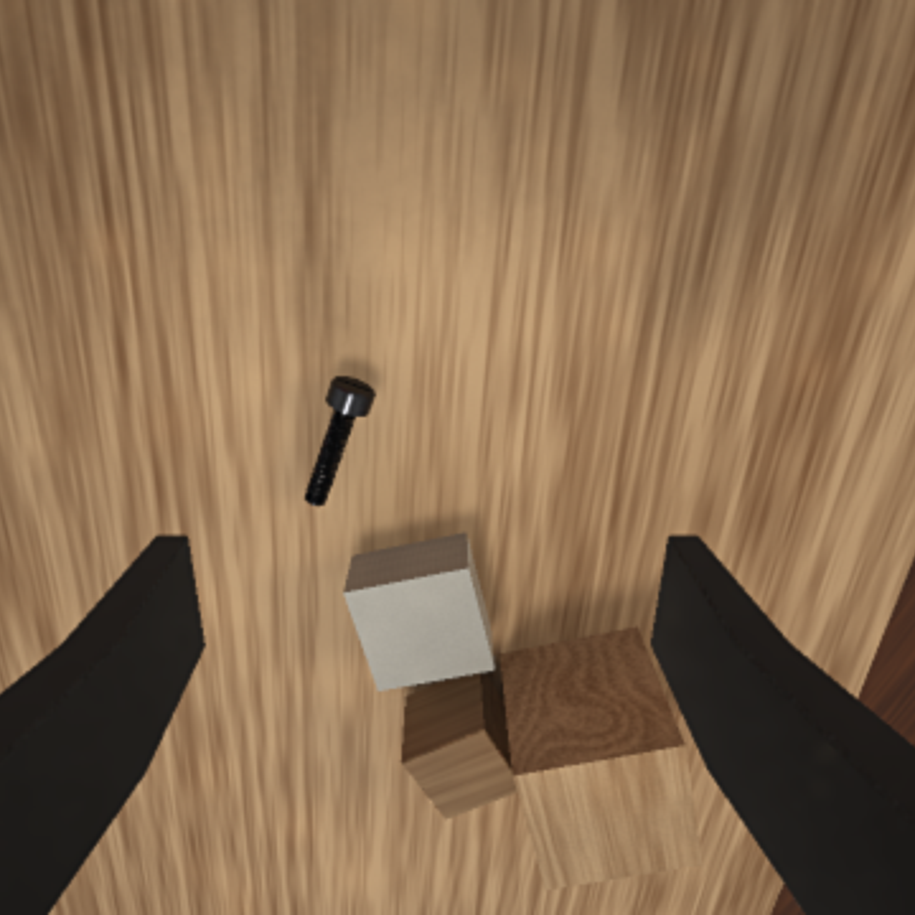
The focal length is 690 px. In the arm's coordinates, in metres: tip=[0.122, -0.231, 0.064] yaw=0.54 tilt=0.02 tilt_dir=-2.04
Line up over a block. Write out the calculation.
Block: at (420, 611)
Where the gripper would land: (435, 426)
Gap right in the image ≈ -0.004 m
Gap up in the image ≈ -0.045 m
Image right, in the arm's axes = (cos(yaw), sin(yaw)) = (cos(0.54), sin(0.54)) = (0.858, 0.514)
Image up, in the arm's axes = (-sin(yaw), cos(yaw)) = (-0.514, 0.858)
Move = gap right × image right + gap up × image up = -0.004 × (0.858, 0.514) + (-0.045) × (-0.514, 0.858) = (0.020, -0.041) m
New position = tip + move = (0.122, -0.231) + (0.020, -0.041) = (0.142, -0.272) m
Distance to move = √(0.020² + (-0.041)²) = 0.046 m
Lined up to begin with (within 0.02 m)? 0.046 ≥ 0.02, so no
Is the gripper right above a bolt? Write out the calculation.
Bolt: at (346, 405)
Where the gripper would land: (435, 426)
Gap right in the image ≈ -0.021 m
Gap up in the image ≈ 0.009 m
Image right, in the arm's axes = (cos(yaw), sin(yaw)) = (cos(0.54), sin(0.54)) = (0.858, 0.514)
Image up, in the arm's axes = (-sin(yaw), cos(yaw)) = (-0.514, 0.858)
Move = gap right × image right + gap up × image up = -0.021 × (0.858, 0.514) + 0.009 × (-0.514, 0.858) = (-0.023, -0.003) m
New position = tip + move = (0.122, -0.231) + (-0.023, -0.003) = (0.099, -0.234) m
Distance to move = √((-0.023)² + (-0.003)²) = 0.023 m
Lined up (within 0.02 m)? 0.023 ≥ 0.02, so no
